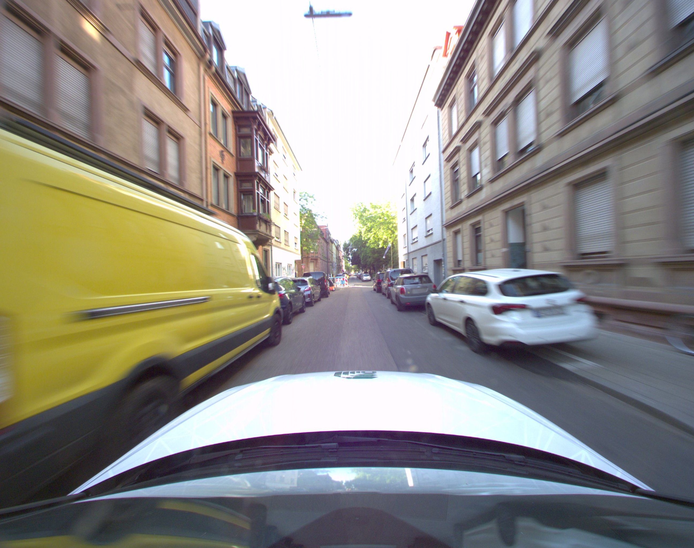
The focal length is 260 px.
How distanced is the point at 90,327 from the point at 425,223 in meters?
20.0

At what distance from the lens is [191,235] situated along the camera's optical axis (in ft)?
9.90

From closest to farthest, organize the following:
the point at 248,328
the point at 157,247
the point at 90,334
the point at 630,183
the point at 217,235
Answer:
the point at 90,334
the point at 157,247
the point at 217,235
the point at 248,328
the point at 630,183

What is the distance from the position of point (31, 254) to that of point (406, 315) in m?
8.72

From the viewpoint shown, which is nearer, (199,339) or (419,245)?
(199,339)

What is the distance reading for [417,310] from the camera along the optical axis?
10.3 m

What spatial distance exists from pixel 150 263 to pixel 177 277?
0.37 meters

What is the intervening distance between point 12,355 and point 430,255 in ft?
62.1

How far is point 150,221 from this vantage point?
240 centimetres

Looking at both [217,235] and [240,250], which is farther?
[240,250]

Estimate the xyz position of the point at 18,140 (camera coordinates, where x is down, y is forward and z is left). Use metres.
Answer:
(-0.76, 1.51, 1.94)

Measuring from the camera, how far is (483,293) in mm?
4711

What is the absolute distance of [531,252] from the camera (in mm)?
8112

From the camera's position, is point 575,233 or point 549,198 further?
point 549,198

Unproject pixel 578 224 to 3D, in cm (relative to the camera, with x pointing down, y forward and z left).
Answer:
(-119, 661, -576)

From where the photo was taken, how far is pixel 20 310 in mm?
1405

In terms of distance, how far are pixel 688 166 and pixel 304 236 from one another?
1453 inches

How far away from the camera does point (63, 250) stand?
1.66 metres

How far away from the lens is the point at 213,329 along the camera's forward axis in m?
3.26

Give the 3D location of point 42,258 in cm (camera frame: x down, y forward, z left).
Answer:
(-8, 154, 183)

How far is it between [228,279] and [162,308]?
4.55ft

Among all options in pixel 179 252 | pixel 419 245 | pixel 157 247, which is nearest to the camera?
pixel 157 247

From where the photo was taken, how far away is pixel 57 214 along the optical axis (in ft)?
5.39
